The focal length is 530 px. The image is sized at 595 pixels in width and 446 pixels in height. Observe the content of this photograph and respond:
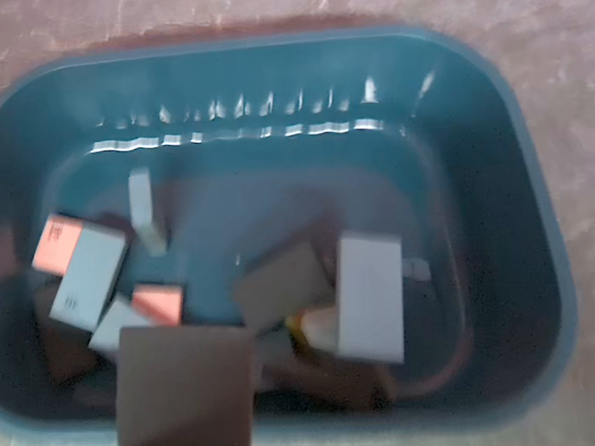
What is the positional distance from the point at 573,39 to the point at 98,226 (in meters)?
0.292

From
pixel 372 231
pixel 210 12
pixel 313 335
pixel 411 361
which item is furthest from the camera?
pixel 210 12

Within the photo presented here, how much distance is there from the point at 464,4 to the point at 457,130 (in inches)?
4.37

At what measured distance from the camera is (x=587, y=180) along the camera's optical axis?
0.311m

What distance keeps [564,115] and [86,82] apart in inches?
10.22

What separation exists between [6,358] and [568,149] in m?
0.304

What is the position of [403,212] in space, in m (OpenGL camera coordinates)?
(0.051, 0.006, -0.292)

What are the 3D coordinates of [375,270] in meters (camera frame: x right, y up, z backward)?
(0.029, -0.017, -0.225)

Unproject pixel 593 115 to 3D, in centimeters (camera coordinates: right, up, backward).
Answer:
(15.5, 5.5, -32.5)

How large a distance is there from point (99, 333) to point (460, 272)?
0.177 m

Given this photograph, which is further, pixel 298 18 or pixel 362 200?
pixel 298 18

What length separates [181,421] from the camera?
0.094m

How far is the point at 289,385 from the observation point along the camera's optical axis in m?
0.222

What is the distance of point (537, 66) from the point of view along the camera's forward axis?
1.097 ft

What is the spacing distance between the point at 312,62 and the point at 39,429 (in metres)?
0.194

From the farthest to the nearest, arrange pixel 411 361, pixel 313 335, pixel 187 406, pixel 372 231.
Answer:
1. pixel 372 231
2. pixel 411 361
3. pixel 313 335
4. pixel 187 406

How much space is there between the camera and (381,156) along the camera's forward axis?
301 millimetres

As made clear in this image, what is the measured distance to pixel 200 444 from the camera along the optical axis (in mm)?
94

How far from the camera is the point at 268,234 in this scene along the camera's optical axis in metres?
0.282

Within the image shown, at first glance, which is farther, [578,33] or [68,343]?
[578,33]

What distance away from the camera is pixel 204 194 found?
0.938ft

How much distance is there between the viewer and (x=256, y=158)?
29.5cm

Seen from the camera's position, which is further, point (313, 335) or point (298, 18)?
point (298, 18)
